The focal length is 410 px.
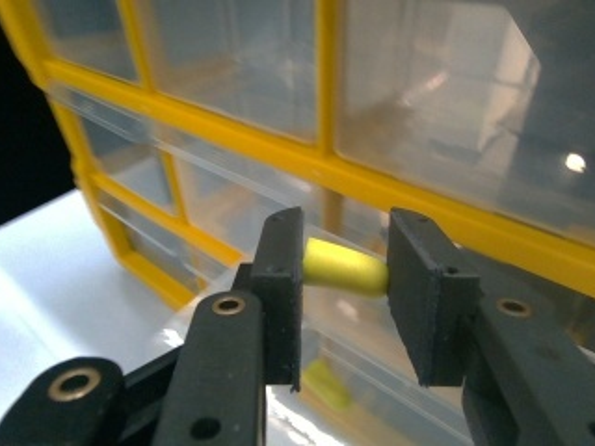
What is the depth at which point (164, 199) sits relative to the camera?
0.954ft

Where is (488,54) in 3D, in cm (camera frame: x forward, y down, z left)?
(11.7, -5.0, -5.6)

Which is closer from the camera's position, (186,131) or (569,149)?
(569,149)

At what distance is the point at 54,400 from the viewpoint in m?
0.054

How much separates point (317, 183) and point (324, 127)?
0.082 feet

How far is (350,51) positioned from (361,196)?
5.4 cm

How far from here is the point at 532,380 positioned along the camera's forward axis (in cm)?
5.4

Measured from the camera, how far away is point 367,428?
270 mm

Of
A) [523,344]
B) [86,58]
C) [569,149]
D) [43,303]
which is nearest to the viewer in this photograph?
[523,344]

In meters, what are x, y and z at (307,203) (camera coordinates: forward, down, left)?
(0.185, -0.009, -0.005)

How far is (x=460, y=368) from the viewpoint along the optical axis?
0.077 m

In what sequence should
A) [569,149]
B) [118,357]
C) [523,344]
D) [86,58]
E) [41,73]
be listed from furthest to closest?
[118,357] > [41,73] > [86,58] > [569,149] > [523,344]

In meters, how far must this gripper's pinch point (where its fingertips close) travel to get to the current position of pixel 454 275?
0.043

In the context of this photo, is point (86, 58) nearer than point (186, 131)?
No

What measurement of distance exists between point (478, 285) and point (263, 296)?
0.040 m

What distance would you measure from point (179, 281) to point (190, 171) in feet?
0.516

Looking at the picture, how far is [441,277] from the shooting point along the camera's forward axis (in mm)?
72

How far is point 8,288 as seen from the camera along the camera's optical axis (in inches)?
16.21

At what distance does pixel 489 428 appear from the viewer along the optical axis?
6.5cm

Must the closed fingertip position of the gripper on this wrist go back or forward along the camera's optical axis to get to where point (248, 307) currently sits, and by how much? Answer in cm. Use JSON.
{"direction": "back", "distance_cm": 4.2}

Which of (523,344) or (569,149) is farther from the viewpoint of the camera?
(569,149)

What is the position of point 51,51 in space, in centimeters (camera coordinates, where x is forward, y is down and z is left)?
(28.4, -12.0, 17.1)

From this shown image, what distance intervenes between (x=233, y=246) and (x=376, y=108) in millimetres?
151

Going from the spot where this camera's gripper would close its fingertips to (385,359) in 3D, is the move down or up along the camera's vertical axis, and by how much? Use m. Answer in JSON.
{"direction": "down", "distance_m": 0.062}

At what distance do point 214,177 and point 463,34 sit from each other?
0.159 m

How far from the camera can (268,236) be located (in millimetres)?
91

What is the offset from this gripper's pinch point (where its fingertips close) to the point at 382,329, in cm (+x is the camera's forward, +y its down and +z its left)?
(8.6, 4.6, -2.9)
